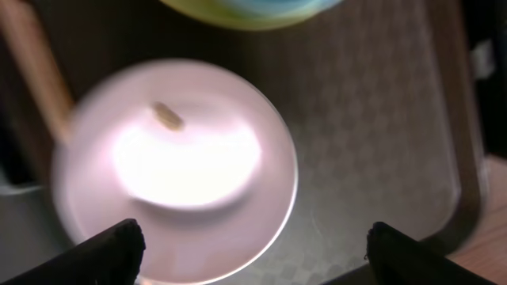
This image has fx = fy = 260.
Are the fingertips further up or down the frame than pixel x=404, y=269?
up
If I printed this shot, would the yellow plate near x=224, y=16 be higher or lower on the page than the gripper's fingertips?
higher
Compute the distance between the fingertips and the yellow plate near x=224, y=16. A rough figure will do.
0.14 metres
